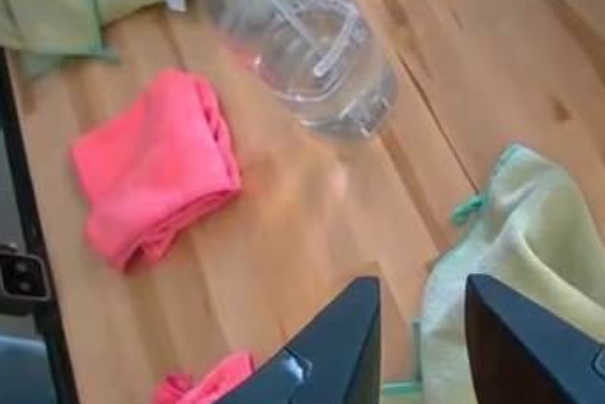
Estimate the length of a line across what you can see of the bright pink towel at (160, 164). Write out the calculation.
Real span ~ 14.6 cm
Opposite edges: (87, 225), (220, 117)
Span in pixels = sqrt((220 - 87)**2 + (225 - 117)**2) = 171 px
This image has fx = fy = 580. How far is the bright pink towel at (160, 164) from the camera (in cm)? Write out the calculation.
Distance = focal length * real span / span in pixels = 580 * 14.6 / 171 = 49.5 cm
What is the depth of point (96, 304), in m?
0.49
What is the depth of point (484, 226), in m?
0.40
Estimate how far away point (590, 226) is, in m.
0.38
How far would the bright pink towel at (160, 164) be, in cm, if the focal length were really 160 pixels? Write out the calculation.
Distance = focal length * real span / span in pixels = 160 * 14.6 / 171 = 13.7 cm
